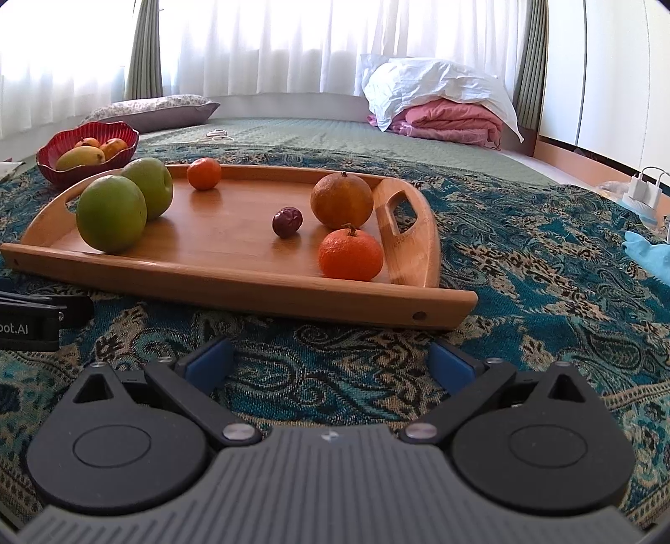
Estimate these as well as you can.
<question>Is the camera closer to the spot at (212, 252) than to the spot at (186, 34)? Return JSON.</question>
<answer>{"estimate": true}</answer>
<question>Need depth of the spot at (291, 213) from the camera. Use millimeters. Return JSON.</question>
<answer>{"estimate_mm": 240}</answer>
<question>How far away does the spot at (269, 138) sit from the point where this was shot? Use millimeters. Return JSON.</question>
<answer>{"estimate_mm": 806}</answer>
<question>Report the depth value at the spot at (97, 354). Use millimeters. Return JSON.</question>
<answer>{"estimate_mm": 124}</answer>
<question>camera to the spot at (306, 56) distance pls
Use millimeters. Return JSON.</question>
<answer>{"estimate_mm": 1399}</answer>
